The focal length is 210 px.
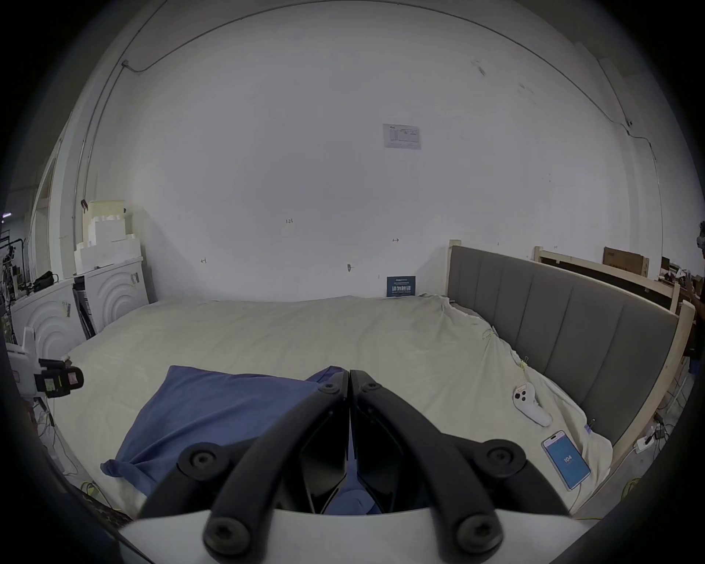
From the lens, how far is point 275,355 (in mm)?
630

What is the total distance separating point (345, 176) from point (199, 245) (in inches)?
41.33

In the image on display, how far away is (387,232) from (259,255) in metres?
0.775

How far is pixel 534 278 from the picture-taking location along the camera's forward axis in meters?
0.470

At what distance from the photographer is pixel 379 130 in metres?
1.015

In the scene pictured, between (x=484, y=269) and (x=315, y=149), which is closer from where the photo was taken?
(x=484, y=269)

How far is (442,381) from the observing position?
0.480 m

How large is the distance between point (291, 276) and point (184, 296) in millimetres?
906

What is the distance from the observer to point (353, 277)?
1.224m

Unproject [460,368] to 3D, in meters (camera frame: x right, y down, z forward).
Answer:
(0.307, 0.245, 0.512)

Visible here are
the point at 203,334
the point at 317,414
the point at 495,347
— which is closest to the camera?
the point at 317,414

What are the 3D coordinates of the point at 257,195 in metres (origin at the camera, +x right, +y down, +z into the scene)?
(-0.564, -0.516, 1.092)

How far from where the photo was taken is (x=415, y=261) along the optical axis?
47.61 inches

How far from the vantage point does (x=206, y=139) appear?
967 mm

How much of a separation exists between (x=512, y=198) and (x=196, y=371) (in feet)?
6.293

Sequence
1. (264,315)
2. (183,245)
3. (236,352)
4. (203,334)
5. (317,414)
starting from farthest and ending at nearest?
(183,245) > (264,315) > (203,334) > (236,352) > (317,414)

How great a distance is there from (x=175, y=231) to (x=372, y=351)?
60.58 inches

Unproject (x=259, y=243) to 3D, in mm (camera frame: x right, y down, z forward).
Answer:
(-564, -237, 1161)

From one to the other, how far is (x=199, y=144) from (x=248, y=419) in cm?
162.2

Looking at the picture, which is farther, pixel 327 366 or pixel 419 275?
pixel 419 275

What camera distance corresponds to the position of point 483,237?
117.6 centimetres

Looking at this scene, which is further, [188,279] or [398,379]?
[188,279]

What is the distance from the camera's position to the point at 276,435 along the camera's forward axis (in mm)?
54
